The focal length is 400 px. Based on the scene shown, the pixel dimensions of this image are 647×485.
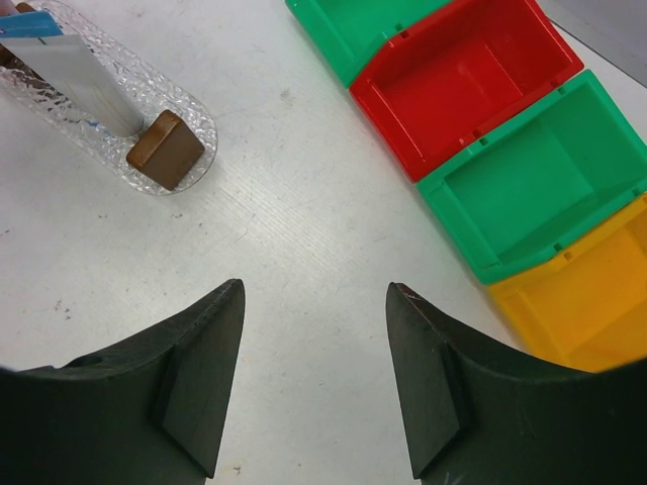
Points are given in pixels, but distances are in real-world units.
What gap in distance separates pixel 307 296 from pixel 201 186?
16.2 cm

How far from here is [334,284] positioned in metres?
0.412

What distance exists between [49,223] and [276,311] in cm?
25.8

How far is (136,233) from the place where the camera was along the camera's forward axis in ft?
1.363

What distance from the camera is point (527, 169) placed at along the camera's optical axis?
42.5 cm

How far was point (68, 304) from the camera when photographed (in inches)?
15.98

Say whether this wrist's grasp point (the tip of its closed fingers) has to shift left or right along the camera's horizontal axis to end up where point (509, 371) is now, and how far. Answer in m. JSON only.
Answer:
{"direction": "right", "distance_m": 0.035}

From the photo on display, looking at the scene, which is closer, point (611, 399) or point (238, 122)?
point (611, 399)

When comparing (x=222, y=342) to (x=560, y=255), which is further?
(x=560, y=255)

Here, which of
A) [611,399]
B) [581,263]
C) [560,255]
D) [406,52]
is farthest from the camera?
[581,263]

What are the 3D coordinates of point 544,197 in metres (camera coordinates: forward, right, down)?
(0.422, 0.238, -0.047)

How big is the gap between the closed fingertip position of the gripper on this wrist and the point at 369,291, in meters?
0.270

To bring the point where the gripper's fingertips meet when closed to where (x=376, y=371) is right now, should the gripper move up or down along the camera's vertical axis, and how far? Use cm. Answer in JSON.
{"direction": "down", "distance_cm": 11.3}

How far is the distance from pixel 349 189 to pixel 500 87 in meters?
0.204

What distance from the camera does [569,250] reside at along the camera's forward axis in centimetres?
33.5

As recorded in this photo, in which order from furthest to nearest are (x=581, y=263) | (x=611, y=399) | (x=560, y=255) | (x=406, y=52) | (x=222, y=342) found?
(x=581, y=263) > (x=406, y=52) > (x=560, y=255) > (x=222, y=342) > (x=611, y=399)

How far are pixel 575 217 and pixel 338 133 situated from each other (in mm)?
248

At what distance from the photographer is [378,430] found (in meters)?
0.395

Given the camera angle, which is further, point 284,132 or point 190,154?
point 284,132

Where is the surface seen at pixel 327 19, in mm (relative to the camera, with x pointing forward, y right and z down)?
(398, 6, -223)

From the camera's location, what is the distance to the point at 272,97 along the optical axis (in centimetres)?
43.5

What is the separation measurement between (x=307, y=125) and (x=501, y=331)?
0.978 ft

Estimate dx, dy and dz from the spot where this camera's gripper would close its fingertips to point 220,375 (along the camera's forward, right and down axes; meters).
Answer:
(-0.033, -0.027, 0.021)

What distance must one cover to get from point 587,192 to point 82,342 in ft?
1.812

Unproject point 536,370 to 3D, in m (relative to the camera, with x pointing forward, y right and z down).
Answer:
(0.067, 0.037, 0.022)

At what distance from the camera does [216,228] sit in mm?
417

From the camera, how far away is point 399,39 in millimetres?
360
